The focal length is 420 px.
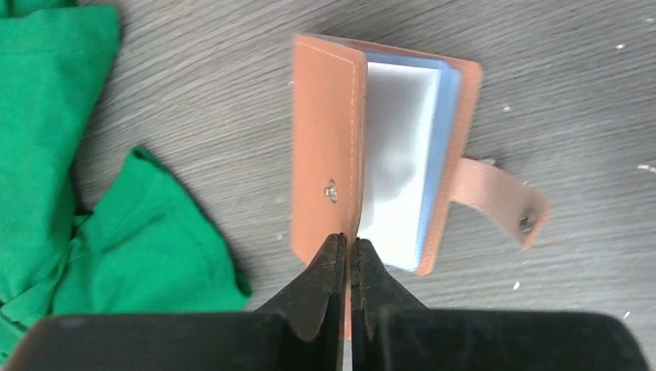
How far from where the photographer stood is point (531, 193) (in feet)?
0.58

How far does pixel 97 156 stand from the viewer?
0.27 m

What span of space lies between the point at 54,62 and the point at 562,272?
0.26 meters

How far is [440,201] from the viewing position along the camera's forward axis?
7.47 inches

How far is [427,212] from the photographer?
0.609 feet

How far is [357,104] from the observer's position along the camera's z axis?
0.381 feet

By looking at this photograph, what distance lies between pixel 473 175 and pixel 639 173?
0.214 feet

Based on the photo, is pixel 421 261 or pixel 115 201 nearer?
pixel 421 261

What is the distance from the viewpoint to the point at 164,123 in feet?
0.78

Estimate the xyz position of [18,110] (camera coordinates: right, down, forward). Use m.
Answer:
(-0.155, -0.038, 0.221)

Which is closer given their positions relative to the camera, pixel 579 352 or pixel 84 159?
pixel 579 352

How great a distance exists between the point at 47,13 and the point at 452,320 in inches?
9.39

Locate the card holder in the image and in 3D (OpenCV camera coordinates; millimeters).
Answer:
(325, 146), at (-1, -13, 139)

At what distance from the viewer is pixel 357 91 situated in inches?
4.52

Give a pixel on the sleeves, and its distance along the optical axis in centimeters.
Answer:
(398,146), 17.2 centimeters

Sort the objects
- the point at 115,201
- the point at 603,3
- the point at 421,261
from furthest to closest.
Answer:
the point at 115,201, the point at 421,261, the point at 603,3

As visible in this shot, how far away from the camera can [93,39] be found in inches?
8.41

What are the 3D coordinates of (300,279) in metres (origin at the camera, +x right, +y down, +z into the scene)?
(-0.007, 0.023, 0.103)

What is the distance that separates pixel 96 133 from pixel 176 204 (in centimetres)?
6.6
